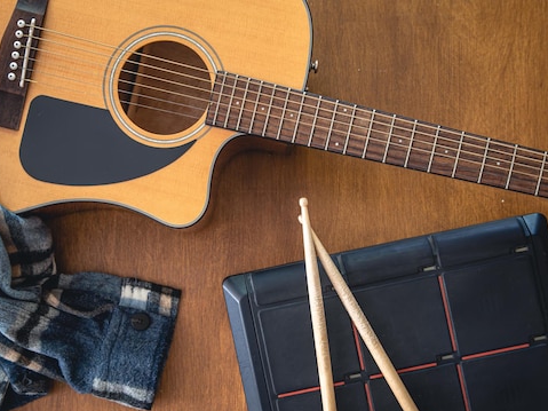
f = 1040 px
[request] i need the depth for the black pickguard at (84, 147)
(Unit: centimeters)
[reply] 109.3 centimeters
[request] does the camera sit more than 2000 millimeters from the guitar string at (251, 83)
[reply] nope
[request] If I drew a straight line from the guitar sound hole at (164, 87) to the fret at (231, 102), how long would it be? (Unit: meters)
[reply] 0.110 meters
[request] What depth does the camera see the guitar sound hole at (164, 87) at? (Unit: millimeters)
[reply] 1151 millimeters
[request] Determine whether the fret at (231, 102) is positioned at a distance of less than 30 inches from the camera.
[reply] nope
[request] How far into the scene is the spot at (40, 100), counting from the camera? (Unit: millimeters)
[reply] 1090 millimeters
